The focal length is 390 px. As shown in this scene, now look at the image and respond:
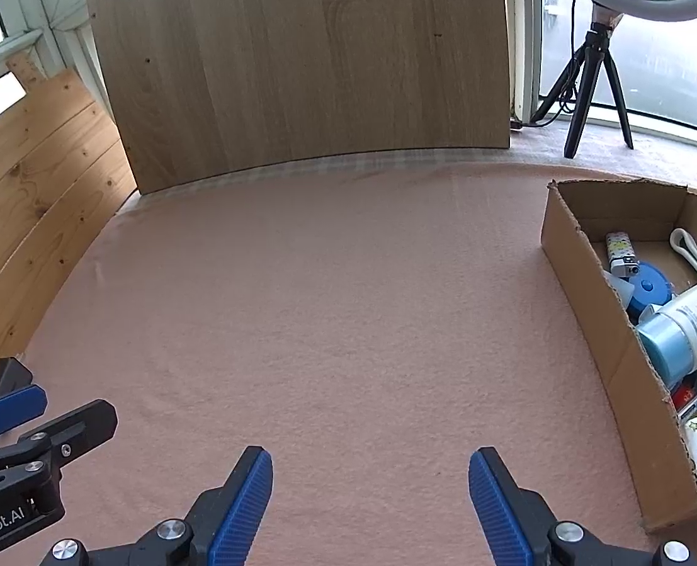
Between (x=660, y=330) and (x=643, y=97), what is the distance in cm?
53.9

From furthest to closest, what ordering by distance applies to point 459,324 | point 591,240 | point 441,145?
point 441,145 → point 591,240 → point 459,324

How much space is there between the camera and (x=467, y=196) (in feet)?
1.19

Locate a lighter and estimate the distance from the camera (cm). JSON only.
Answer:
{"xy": [619, 250], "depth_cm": 24.0}

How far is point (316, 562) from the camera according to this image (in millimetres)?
164

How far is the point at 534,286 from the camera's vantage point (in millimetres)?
268

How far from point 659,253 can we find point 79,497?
0.52 meters

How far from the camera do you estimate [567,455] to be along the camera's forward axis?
0.580 ft

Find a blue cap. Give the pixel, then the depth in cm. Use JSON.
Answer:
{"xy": [666, 349], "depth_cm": 15.4}

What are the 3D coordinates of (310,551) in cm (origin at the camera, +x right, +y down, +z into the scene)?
(-2.2, 13.9, 16.8)

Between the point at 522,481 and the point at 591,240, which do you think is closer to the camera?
the point at 522,481

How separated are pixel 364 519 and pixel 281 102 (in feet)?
1.49

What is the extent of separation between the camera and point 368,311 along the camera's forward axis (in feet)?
0.92

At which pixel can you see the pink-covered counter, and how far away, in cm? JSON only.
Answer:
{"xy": [355, 320], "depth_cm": 27.6}

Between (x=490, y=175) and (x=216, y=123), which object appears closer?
(x=490, y=175)

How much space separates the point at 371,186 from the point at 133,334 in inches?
10.91

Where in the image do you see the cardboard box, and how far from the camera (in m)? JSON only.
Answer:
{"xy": [588, 288], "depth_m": 0.211}

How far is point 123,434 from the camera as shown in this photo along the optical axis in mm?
243

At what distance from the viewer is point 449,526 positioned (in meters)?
0.17

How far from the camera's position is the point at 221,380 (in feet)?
0.85

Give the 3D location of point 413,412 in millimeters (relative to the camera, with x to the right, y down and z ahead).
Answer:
(38, 76, 217)
